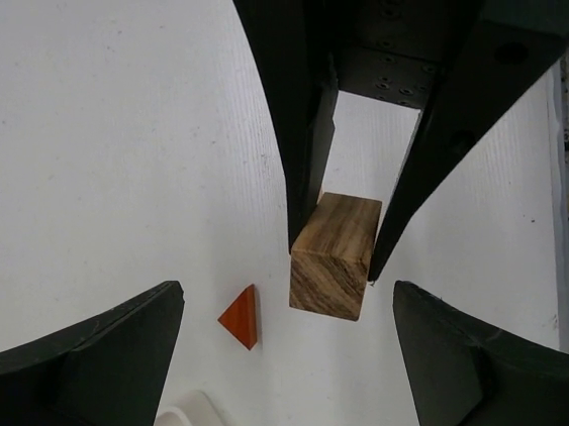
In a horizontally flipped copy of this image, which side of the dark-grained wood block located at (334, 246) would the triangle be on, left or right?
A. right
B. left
A

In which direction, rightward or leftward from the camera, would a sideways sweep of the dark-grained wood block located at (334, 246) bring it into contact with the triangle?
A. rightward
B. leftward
B

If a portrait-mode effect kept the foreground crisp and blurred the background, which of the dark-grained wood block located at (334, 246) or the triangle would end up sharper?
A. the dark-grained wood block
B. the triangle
A

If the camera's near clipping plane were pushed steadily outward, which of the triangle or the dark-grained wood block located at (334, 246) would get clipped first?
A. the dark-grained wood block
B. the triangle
A

